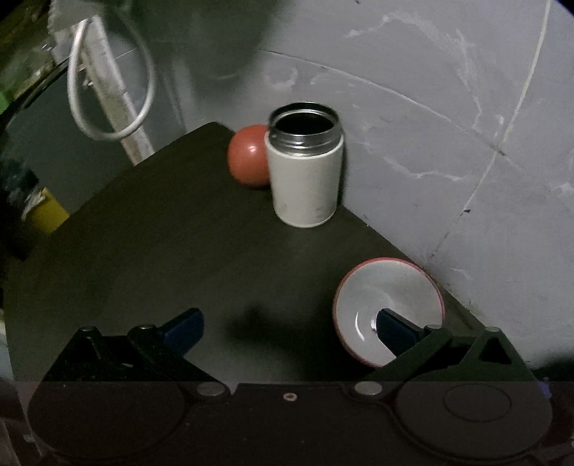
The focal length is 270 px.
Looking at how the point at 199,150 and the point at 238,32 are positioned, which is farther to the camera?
the point at 199,150

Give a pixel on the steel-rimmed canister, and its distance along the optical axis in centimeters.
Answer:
(305,172), 22.6 centimeters

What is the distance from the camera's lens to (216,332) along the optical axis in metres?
0.221

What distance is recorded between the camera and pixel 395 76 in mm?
147

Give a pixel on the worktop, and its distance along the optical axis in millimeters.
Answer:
(179, 233), 282 millimeters

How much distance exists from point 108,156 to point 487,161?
1120 mm

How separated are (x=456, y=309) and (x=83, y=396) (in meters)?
0.273

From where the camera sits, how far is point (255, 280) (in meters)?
0.247

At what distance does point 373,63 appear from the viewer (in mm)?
153

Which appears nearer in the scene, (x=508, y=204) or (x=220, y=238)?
(x=508, y=204)

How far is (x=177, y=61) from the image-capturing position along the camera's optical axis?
37.7 centimetres

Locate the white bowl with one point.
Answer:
[390,304]

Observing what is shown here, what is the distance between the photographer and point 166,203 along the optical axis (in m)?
0.308

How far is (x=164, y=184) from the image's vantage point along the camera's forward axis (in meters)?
0.328

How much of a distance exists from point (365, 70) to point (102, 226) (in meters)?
0.351

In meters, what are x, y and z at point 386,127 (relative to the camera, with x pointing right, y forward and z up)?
(0.075, 0.185, 0.094)

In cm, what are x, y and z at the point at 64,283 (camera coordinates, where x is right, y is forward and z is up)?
(-29.1, 25.2, -4.5)

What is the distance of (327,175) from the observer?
23.4 cm

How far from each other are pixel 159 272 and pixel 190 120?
16.53 inches
